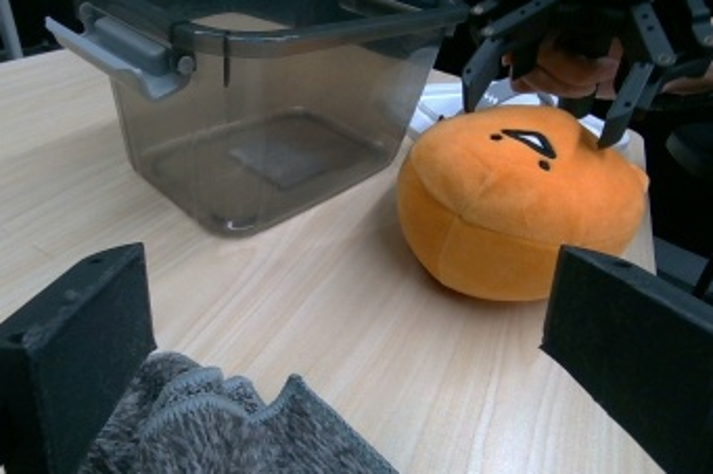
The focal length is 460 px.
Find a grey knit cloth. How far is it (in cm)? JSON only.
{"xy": [195, 431], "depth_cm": 13.9}
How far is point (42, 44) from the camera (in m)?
1.898
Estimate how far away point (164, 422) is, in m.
0.140
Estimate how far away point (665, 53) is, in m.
0.221
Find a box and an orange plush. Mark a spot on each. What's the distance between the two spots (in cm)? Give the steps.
Box: at (268, 72), depth ≈ 21.7 cm
Orange plush: at (511, 188), depth ≈ 20.9 cm
Difference in the image plane ≈ 12.6 cm
Depth difference = 21.7 - 20.9 = 0.8 cm
Straight-line distance = sqrt(difference in the image plane^2 + depth difference^2) = sqrt(12.6^2 + 0.8^2) = 12.6 cm
